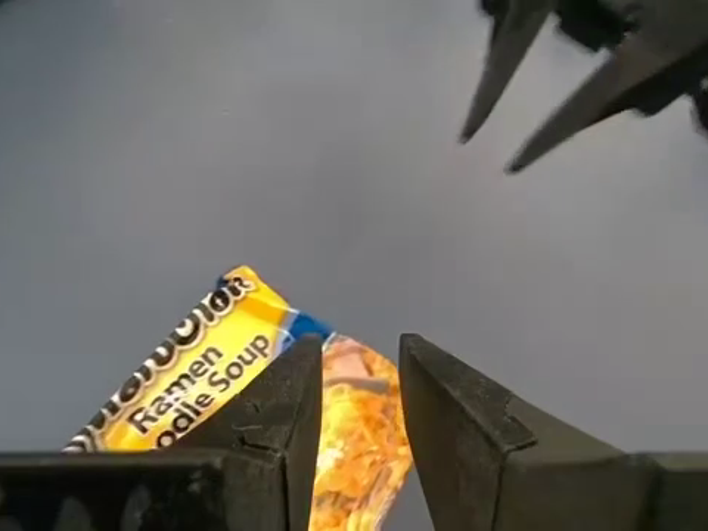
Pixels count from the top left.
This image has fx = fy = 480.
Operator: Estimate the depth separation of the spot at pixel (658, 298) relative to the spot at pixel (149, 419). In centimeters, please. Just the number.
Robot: 18.6
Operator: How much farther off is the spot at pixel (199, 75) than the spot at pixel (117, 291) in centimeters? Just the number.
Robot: 8.2
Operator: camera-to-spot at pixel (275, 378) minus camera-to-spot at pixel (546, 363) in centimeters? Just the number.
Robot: -18.3
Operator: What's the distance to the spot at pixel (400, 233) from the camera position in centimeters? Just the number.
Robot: 27.0
